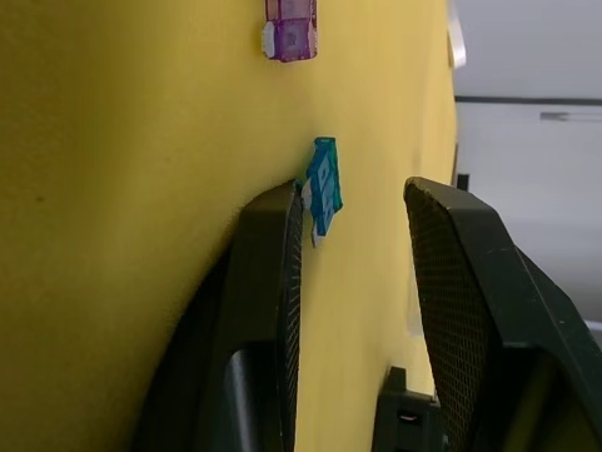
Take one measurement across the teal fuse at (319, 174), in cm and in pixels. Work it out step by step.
Actual size ≈ 2.3 cm
Opposite edges: (316, 139), (326, 234)
Size in the image = √((326 − 316)² + (234 − 139)²) = 96 px
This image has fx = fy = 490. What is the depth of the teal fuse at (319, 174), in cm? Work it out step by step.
Distance from the camera = focal length × actual size / size in the image = 490 × 2.3 / 96 = 11.7 cm
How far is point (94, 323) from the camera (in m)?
0.056
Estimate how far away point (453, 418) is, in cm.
6.9
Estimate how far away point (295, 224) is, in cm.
8.6
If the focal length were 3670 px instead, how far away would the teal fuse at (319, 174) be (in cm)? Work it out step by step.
Distance from the camera = focal length × actual size / size in the image = 3670 × 2.3 / 96 = 87.9 cm
